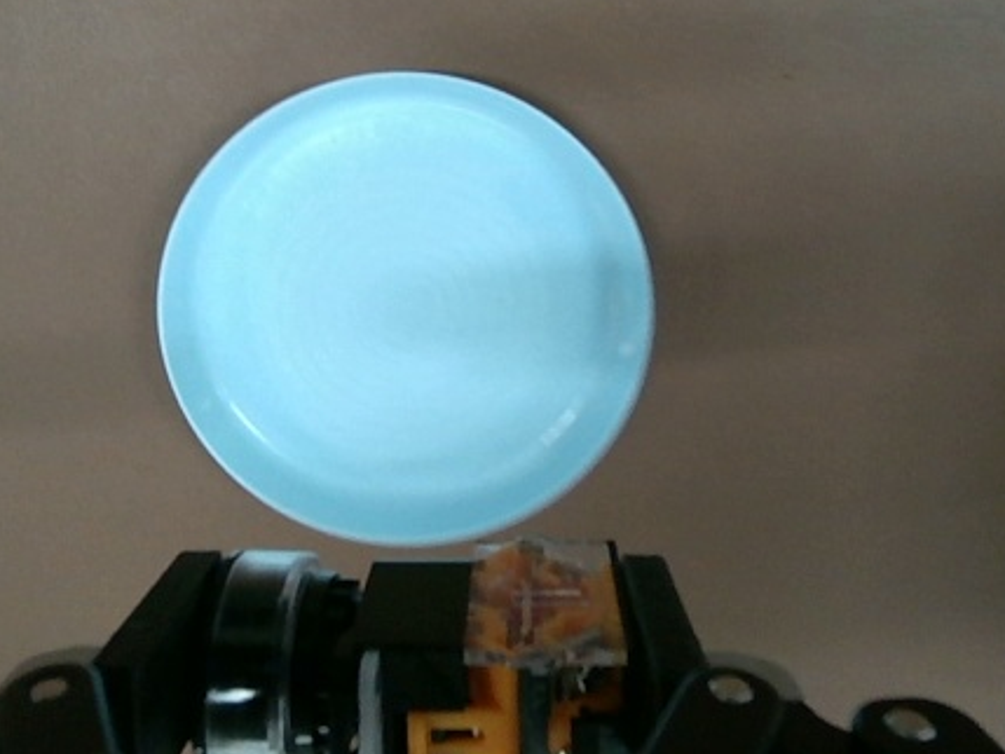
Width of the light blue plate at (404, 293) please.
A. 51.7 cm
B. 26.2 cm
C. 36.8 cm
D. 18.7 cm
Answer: D. 18.7 cm
